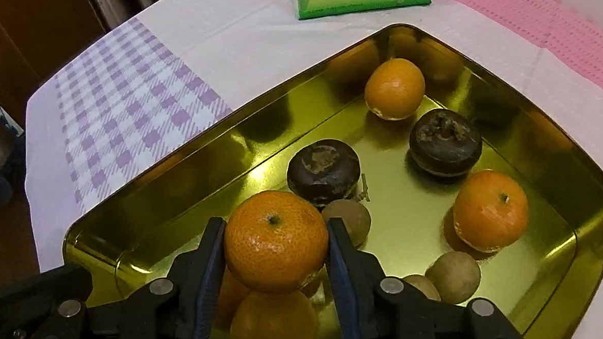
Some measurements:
Input: Can I get the width of the orange at [274, 233]? Tell me briefly.
Output: Measured across, the orange at [274, 233] comes to 1.4 inches.
Input: What's the spatial distance between the tangerine at [274, 330] and the orange at [274, 233]? Use a full sentence.
Output: The vector from the tangerine at [274, 330] to the orange at [274, 233] has a length of 1.7 inches.
